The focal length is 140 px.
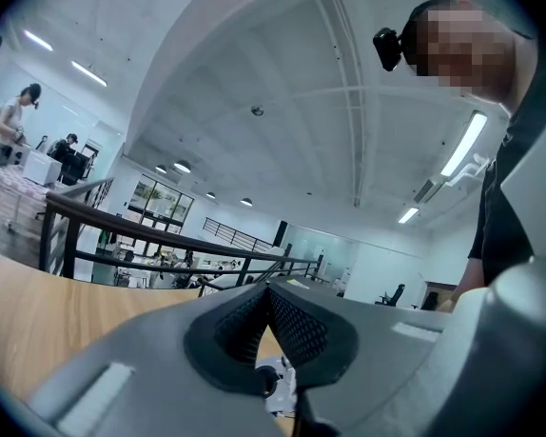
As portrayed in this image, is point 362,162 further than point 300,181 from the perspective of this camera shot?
No

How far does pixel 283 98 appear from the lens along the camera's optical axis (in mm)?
2143

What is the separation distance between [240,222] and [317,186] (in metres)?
4.037

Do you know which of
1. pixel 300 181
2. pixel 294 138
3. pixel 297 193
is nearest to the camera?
pixel 294 138

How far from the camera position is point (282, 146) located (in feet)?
11.842

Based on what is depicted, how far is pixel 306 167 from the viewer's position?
4181 millimetres

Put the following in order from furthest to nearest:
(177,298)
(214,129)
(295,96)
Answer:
(214,129) → (295,96) → (177,298)

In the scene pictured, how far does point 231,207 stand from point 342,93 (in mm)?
6565

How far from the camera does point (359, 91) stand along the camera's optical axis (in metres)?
1.337

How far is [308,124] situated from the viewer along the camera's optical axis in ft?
8.522

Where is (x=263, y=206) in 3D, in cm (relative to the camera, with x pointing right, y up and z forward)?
(-46.9, 58.4, 670.0)

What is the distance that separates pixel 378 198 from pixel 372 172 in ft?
5.237

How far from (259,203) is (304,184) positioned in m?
2.452

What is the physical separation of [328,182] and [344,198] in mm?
1204

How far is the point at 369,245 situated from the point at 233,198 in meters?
6.545

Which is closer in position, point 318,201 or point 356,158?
point 356,158

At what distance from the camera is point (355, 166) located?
9.787 feet

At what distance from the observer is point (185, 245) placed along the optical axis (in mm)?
876

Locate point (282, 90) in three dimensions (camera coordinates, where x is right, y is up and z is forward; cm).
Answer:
(18.1, 223.1, 200.3)

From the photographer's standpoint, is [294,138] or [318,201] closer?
[294,138]

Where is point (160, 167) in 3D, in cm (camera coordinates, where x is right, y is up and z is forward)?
(-469.4, 213.2, 481.6)

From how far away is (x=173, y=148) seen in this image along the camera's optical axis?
5.247m

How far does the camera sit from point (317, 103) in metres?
2.042
